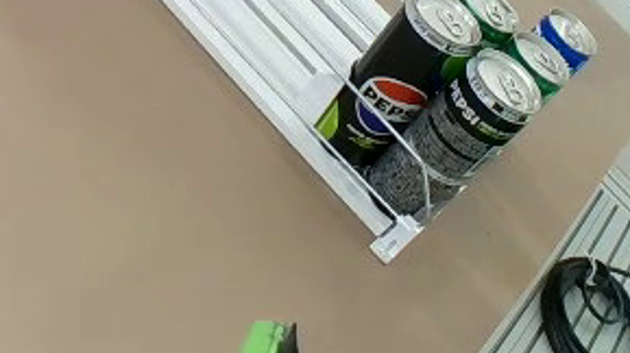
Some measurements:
is the black can @ (426, 44) thinner than 1.2 in across
Return a boolean. False
What is the maximum extent of the black can @ (426, 44)? Tell me briefly. 5.3 in.
